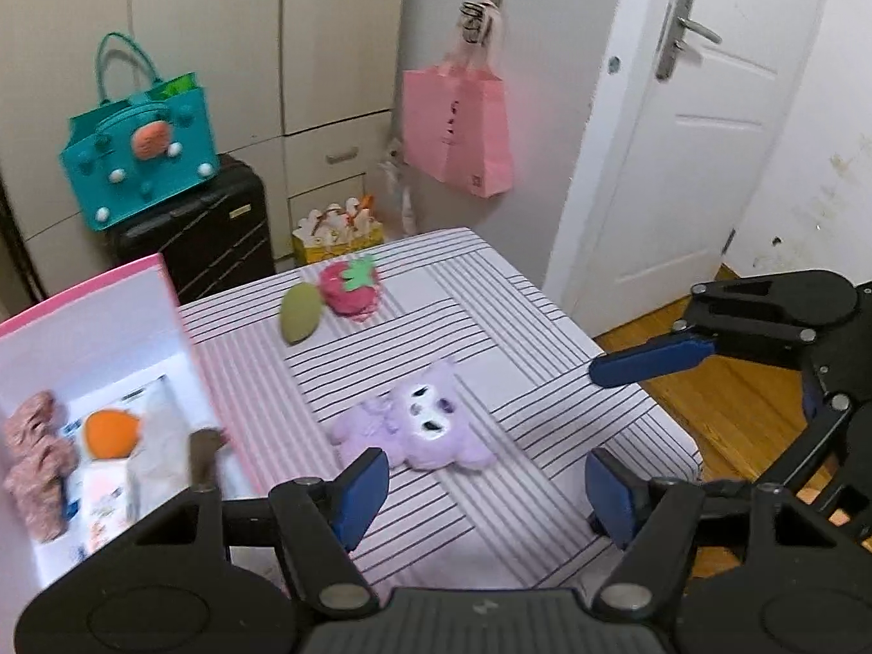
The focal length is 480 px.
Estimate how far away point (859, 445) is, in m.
0.121
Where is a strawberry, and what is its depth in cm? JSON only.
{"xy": [348, 287], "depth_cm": 41.5}
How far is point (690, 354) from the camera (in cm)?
19.8
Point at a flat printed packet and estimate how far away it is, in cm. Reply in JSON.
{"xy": [107, 502], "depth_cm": 23.5}
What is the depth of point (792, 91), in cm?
112.1
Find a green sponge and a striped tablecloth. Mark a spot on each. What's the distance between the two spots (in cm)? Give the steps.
Green sponge: pixel (300, 319), depth ≈ 39.5 cm
Striped tablecloth: pixel (516, 335), depth ≈ 45.6 cm
Difference across the image ≈ 18.9 cm
Depth difference = 45.6 − 39.5 = 6.1 cm
Total distance = √(difference across the image² + depth difference²) = √(18.9² + 6.1²) = 19.9 cm
